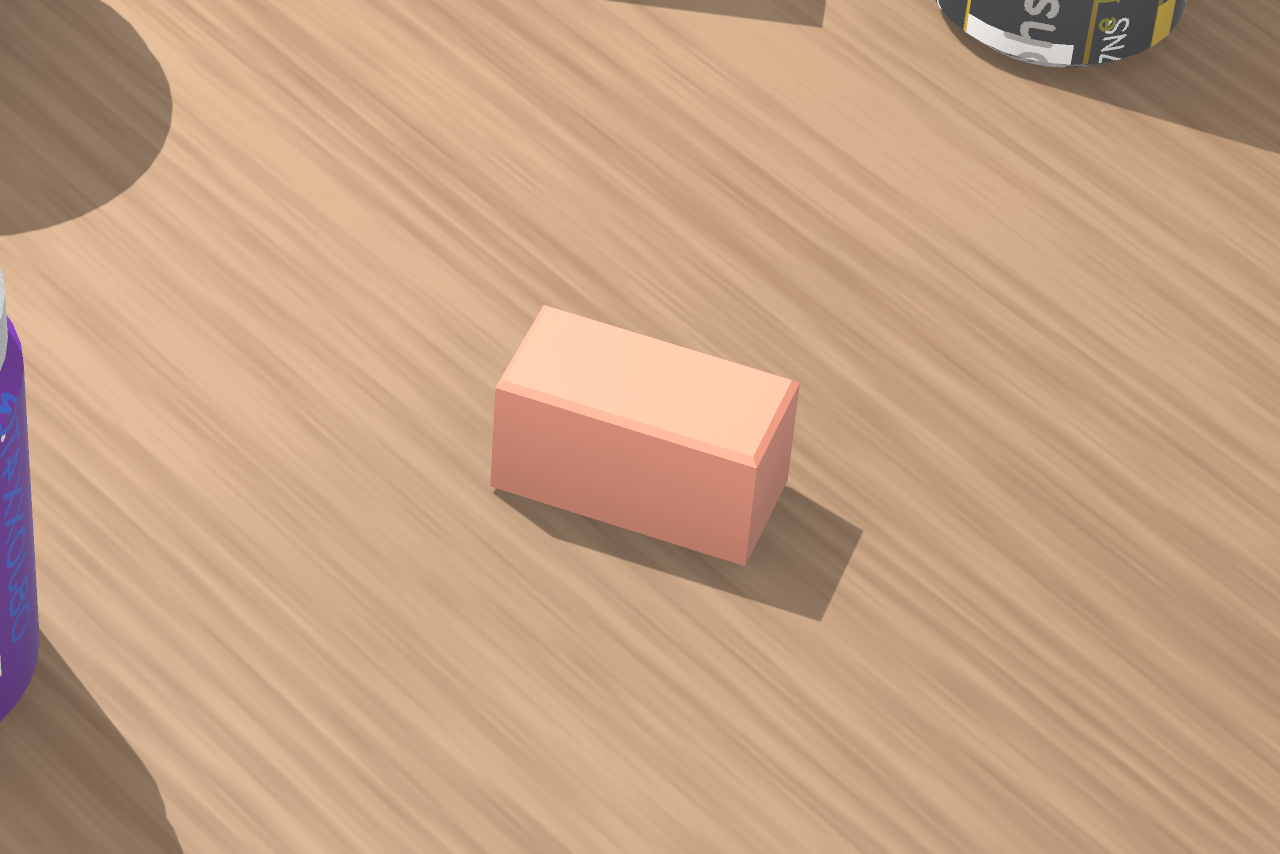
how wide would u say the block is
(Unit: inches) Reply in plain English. It measures about 1.5 in.
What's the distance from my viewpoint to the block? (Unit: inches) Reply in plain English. About 32.6 in from the camera.
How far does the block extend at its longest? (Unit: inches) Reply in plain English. I make the block about 2.5 in.
